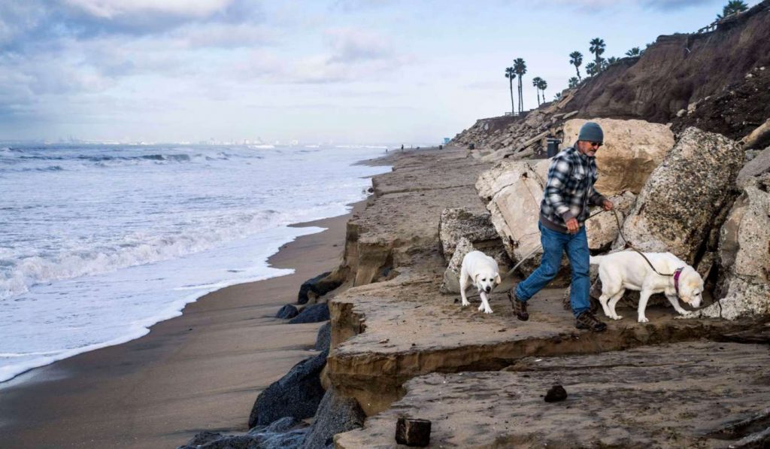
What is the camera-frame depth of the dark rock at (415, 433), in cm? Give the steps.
Edges: (395, 431), (431, 431)
Physical span parallel to the image plane ≈ 20.2 cm
Apparent span = 431 − 395 = 36 px
Focal length ≈ 700 px
Depth = focal length × physical span ÷ apparent span = 700 × 20.2 ÷ 36 = 392.8 cm
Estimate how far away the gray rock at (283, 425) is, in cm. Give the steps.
Edges: (266, 430), (299, 421)
Physical span parallel to the image plane ≈ 32.1 cm
Apparent span = √((299 − 266)² + (430 − 421)²) = 34 px
Depth = focal length × physical span ÷ apparent span = 700 × 32.1 ÷ 34 = 660.9 cm
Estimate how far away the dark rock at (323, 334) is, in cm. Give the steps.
Edges: (325, 322), (322, 350)
Physical span parallel to the image plane ≈ 37.2 cm
Apparent span = √((325 − 322)² + (350 − 322)²) = 28 px
Depth = focal length × physical span ÷ apparent span = 700 × 37.2 ÷ 28 = 930.0 cm
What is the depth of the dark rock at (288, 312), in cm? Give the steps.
Edges: (276, 312), (299, 312)
Physical span parallel to the image plane ≈ 37.5 cm
Apparent span = 299 − 276 = 23 px
Depth = focal length × physical span ÷ apparent span = 700 × 37.5 ÷ 23 = 1141.3 cm
